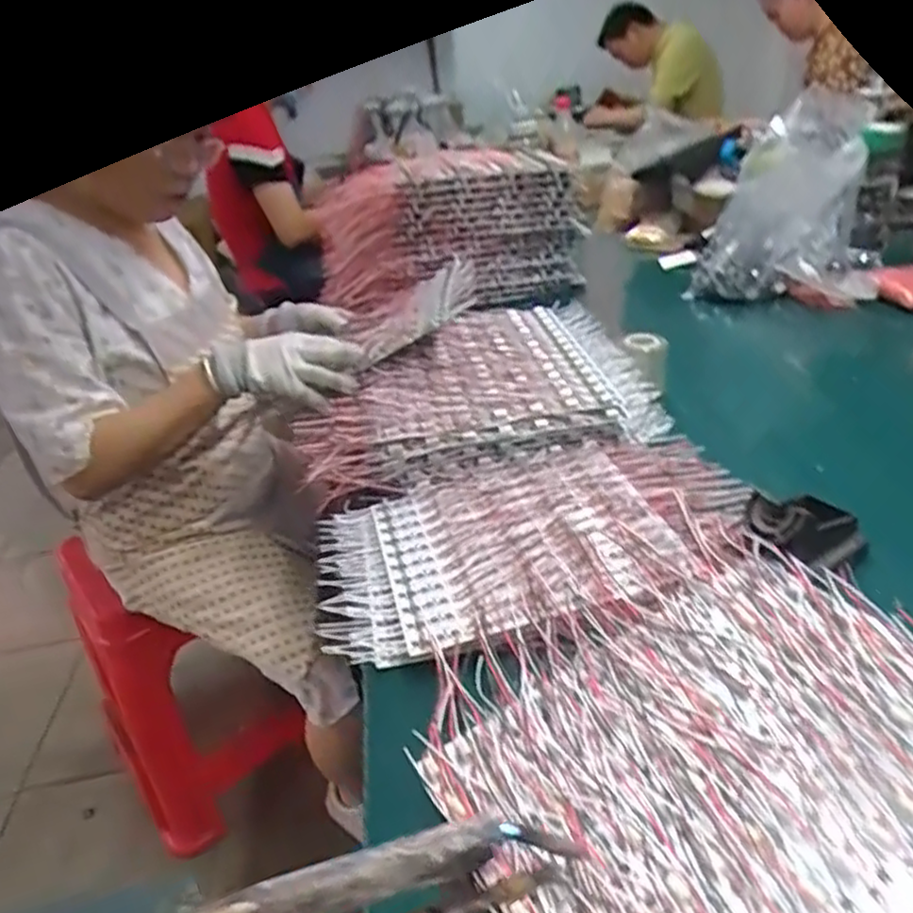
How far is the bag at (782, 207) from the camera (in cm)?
96.6
